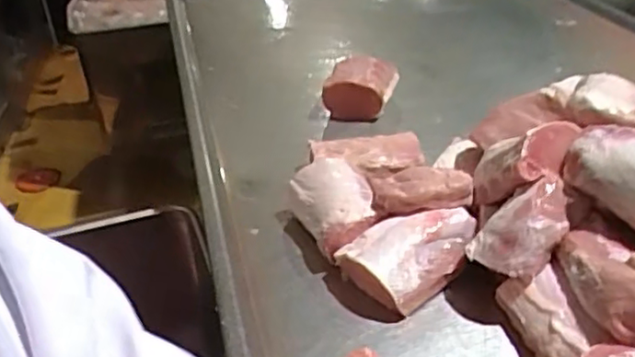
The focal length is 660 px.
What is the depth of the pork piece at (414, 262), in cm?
86.5
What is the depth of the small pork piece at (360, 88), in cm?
129.1
